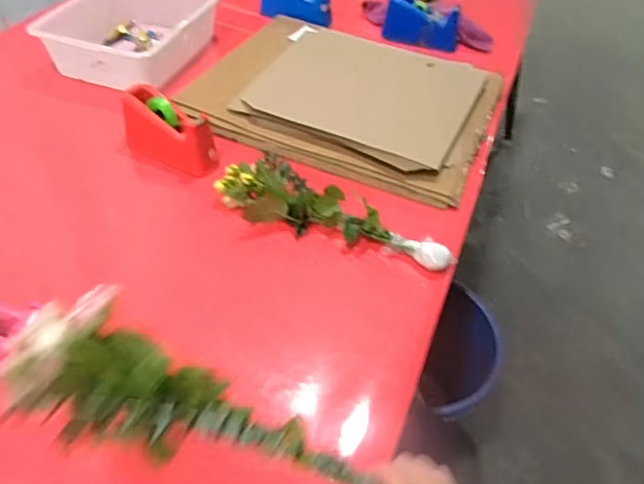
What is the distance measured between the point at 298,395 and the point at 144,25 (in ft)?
3.810

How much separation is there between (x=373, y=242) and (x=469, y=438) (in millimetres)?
815

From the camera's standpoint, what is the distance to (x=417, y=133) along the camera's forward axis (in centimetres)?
114.3

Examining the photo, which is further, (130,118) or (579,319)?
(579,319)

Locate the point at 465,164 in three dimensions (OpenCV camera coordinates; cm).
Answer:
(28.8, -15.5, 110.9)

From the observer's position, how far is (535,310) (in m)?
1.781

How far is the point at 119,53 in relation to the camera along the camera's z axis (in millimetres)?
1169

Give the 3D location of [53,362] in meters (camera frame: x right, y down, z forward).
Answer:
(-0.217, 0.097, 0.441)

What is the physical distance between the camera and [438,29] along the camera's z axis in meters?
1.476

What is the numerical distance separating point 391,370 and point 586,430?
40.97 inches

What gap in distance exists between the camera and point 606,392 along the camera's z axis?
5.087 feet

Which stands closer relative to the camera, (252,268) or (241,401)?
(241,401)

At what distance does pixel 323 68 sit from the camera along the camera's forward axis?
1313mm

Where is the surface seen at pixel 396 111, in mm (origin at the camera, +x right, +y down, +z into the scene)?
(163, -285, 1205)

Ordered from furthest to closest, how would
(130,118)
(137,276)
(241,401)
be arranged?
(130,118)
(137,276)
(241,401)

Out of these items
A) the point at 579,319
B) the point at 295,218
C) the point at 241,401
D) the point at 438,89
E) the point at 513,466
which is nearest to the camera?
the point at 241,401

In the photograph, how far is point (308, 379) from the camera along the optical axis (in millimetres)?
738

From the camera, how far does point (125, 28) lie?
141.6 cm

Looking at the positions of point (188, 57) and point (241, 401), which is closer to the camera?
point (241, 401)

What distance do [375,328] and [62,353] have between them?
0.484m

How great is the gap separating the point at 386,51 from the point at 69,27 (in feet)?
2.545

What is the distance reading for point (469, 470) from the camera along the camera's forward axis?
4.743 ft

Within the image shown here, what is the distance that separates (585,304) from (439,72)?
1238 mm
